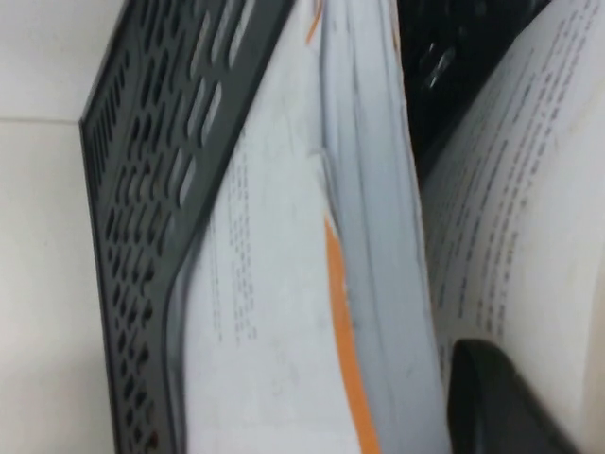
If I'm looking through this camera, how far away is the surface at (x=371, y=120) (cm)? 11 cm.
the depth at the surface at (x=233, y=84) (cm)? It's roughly 16 cm from the lens.
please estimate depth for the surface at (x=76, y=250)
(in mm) 366 mm.
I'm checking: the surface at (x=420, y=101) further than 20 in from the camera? No.
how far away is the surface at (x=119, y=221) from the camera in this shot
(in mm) About 296 mm from the camera.
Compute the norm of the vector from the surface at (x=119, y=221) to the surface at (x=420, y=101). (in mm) I'd say 170 mm.
